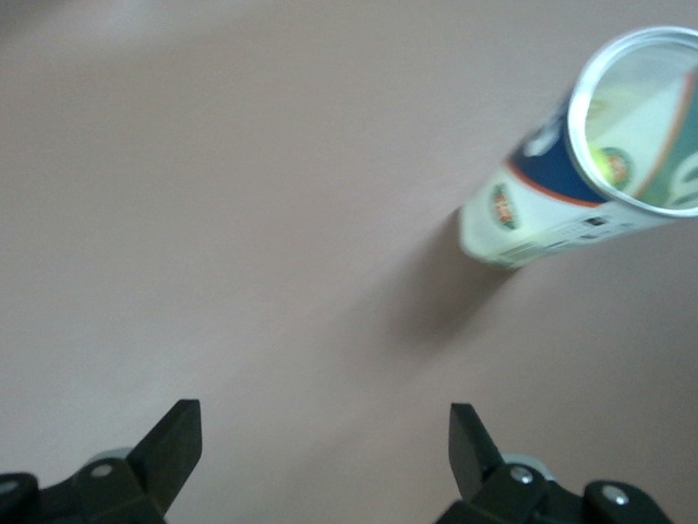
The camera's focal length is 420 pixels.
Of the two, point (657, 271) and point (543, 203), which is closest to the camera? Point (543, 203).
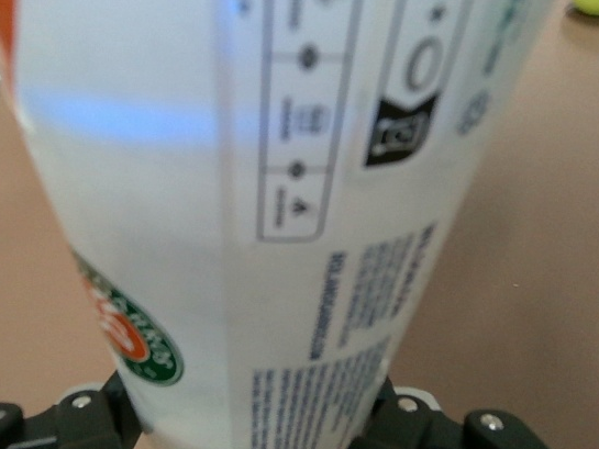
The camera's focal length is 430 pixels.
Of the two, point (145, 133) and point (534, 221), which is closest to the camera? Point (145, 133).
